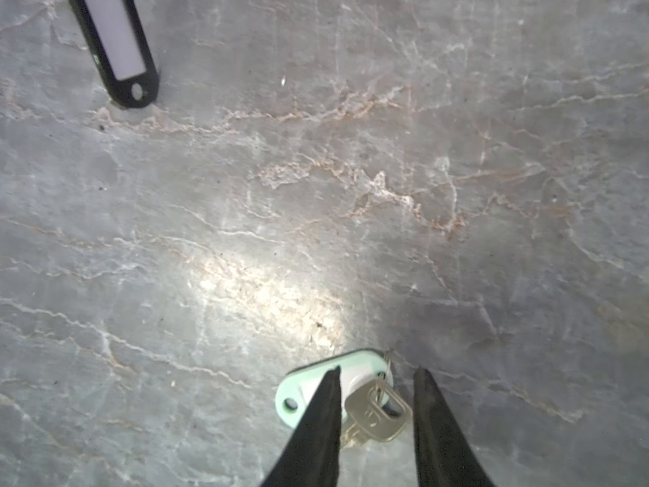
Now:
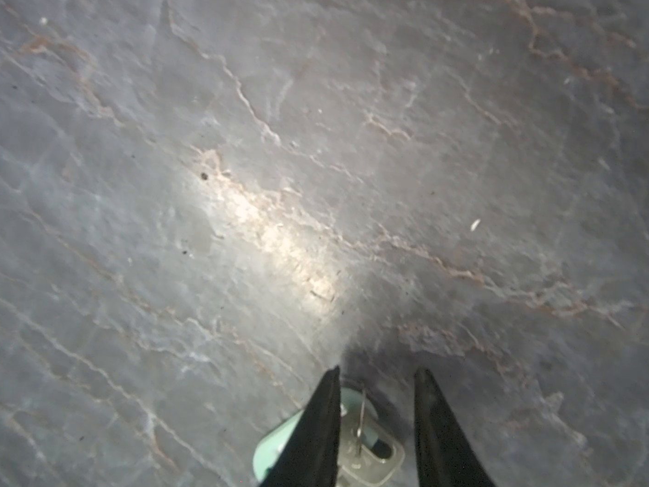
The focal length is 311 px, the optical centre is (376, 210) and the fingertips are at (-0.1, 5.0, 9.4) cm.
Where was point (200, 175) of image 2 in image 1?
[99, 128]
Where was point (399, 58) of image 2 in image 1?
out of view
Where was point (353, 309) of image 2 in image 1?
[225, 176]
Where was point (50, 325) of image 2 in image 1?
[15, 293]
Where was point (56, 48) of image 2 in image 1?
out of view
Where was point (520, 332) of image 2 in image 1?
[338, 140]
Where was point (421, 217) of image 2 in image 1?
[248, 91]
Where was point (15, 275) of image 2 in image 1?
out of view
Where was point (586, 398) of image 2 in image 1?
[399, 167]
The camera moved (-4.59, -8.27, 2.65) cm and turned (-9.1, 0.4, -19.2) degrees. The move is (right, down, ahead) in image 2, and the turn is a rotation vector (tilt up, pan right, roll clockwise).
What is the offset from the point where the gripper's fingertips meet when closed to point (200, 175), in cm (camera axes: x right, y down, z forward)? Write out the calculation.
In image 1: (99, 128)
Lens distortion: small
Without the rotation = (99, 128) rotated by (9.1, -0.4, 19.2) degrees = (127, -25)
Parallax in y = -25 - 175 = -200 px
Pixels from centre = -25 - 210 = -235 px
Depth = (focal length · move down - pixels from centre · move ahead) / parallax = (311 · (-8.27) - (-235) · 2.65) / (-200) = (-2571.97 - (-622.75)) / (-200) = -1949.22 / (-200) = 9.7 cm
Right of the camera = (x - centre x) · depth / focal length = (200 - 376) · 9.7 / 311 = -5.5 cm
Down from the camera = (y - centre y) · depth / focal length = (175 - 210) · 9.7 / 311 = -1.1 cm
From the fingertips = (right, down, depth) - fingertips = (-5.5, -1.1, 9.7) - (-0.1, 5.0, 9.4) = (-5.4, -6.1, 0.3) cm
Between the fingers? no
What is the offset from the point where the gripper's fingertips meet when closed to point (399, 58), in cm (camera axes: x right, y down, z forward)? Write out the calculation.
In image 1: out of view, so can't triangulate
Depth by eye ≈ 8.8 cm
Right of the camera ≈ 0.7 cm
Down from the camera ≈ -4.0 cm
From the fingertips = (right, down, depth) - fingertips = (0.7, -4.0, 8.8) - (-0.1, 5.0, 9.4) = (0.8, -9.0, -0.6) cm
Between the fingers? no
